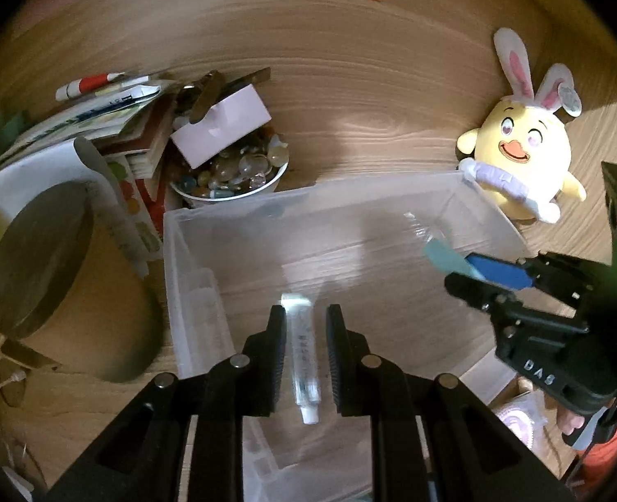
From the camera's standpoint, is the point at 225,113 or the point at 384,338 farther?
the point at 384,338

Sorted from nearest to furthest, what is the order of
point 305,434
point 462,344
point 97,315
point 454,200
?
point 97,315 → point 305,434 → point 462,344 → point 454,200

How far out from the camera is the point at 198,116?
0.443ft

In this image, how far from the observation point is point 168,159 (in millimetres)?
172

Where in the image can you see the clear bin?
(173, 247)

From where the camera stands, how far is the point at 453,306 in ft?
0.65

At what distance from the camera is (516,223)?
0.29 metres

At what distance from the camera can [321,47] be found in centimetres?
18.5

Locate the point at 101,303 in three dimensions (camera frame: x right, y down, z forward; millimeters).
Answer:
(-100, 25, 89)

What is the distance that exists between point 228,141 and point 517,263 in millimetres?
231

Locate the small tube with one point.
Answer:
(303, 360)

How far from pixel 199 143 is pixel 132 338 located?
142 mm

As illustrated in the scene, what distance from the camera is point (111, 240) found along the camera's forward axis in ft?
0.36

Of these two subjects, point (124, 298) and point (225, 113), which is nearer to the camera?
point (124, 298)

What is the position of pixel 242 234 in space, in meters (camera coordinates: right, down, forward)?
(-0.043, -0.011, 0.163)

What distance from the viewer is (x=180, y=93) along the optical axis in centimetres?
16.2

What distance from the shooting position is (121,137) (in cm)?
10.8

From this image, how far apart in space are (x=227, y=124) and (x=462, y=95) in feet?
1.04

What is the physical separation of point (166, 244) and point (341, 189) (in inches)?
4.44
